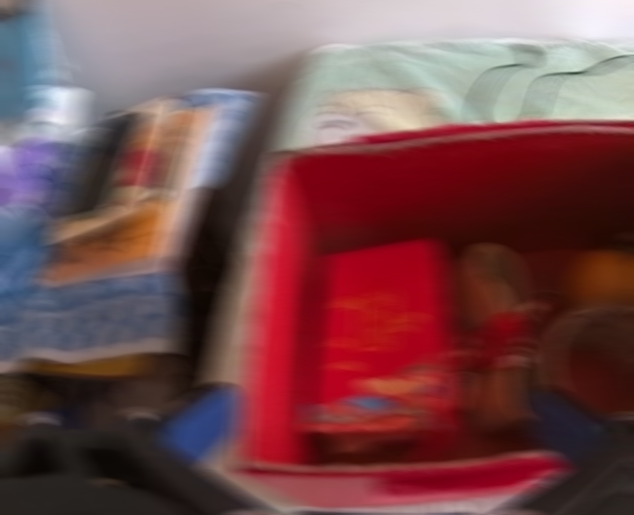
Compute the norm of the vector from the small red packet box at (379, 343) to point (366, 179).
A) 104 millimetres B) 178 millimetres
A
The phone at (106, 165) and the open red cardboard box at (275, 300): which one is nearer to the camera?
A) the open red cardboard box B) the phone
A
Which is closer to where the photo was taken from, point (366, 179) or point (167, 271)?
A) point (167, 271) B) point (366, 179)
B
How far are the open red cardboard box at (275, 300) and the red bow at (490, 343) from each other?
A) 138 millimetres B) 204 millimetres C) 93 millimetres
A
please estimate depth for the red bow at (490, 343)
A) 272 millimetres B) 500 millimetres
A
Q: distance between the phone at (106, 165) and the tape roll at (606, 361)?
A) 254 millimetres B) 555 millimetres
B
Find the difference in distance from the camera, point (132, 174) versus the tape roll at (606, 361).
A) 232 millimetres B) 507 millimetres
A
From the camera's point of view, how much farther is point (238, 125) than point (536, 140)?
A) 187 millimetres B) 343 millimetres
B
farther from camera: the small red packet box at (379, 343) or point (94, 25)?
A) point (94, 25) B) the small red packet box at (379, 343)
A
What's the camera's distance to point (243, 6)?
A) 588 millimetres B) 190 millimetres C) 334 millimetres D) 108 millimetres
A
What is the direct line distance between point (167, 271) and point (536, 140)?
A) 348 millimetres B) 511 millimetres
A
